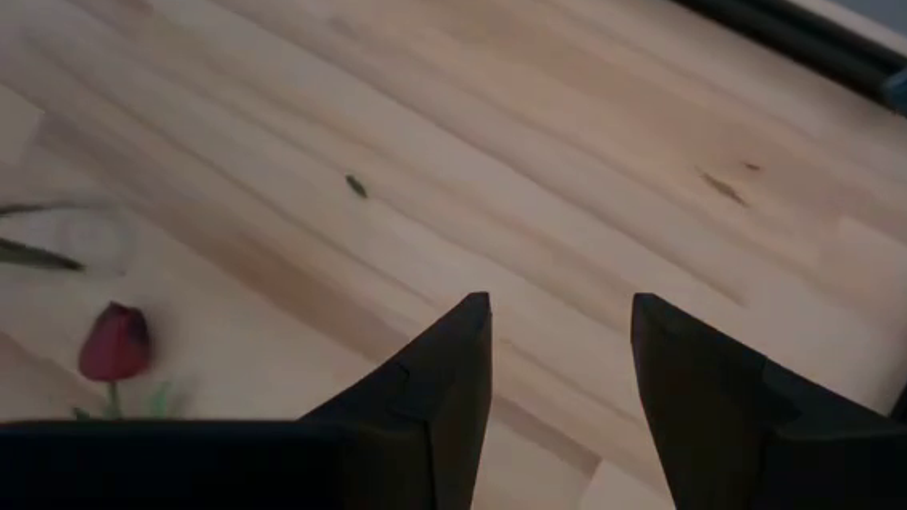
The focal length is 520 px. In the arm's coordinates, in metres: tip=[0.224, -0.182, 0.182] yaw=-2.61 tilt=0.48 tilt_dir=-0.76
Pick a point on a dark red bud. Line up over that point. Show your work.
Dark red bud: pixel (111, 341)
Going straight down, the gripper lands at: (582, 288)
Gap right in the picture ≈ -0.264 m
Gap up in the picture ≈ -0.029 m
Picture right, in the arm's axes = (cos(yaw), sin(yaw)) = (cos(-2.61), sin(-2.61)) = (-0.862, -0.507)
Picture up, in the arm's axes = (-sin(yaw), cos(yaw)) = (0.507, -0.862)
Move = gap right × picture right + gap up × picture up = -0.264 × (-0.862, -0.507) + (-0.029) × (0.507, -0.862) = (0.213, 0.159) m
Target = tip + move = (0.224, -0.182) + (0.213, 0.159) = (0.437, -0.023) m
Length of the move = √(0.213² + 0.159²) = 0.266 m
Lined up to begin with (within 0.02 m)? 0.266 ≥ 0.02, so no
